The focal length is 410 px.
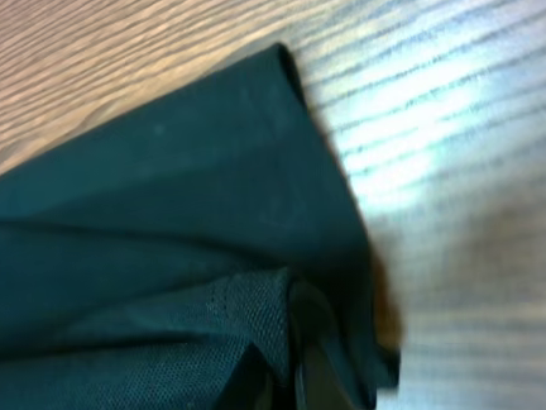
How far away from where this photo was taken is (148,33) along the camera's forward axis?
0.636ft

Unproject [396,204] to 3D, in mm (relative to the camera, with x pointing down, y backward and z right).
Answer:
(0, -155, 47)

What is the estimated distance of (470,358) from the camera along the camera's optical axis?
14.8 cm

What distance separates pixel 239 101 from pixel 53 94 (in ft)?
0.379

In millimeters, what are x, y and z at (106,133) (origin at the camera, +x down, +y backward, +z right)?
(-34, -196, -79)

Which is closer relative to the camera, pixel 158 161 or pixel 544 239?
pixel 544 239

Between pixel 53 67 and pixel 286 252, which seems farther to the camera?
pixel 53 67

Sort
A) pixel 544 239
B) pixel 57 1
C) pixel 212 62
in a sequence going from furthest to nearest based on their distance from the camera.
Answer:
pixel 57 1
pixel 212 62
pixel 544 239

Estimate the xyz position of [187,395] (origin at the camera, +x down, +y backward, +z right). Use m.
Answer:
(0.072, -0.156, -0.032)

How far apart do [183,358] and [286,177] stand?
8.1 cm

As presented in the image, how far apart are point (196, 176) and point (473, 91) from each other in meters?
0.115

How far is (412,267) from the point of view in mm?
154

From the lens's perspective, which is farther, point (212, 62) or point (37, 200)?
point (37, 200)

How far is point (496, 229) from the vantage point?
14.2cm

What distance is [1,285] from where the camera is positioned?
228 mm

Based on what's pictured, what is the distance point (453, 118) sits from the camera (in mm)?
146

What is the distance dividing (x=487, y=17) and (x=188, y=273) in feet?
0.506

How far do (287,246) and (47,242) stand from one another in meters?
0.129

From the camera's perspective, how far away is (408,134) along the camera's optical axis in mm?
152

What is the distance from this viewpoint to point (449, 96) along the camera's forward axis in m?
0.146

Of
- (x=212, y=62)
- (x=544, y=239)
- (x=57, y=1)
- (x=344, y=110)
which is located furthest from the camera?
(x=57, y=1)

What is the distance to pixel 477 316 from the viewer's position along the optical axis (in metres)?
0.146

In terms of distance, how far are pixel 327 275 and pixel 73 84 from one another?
0.162m
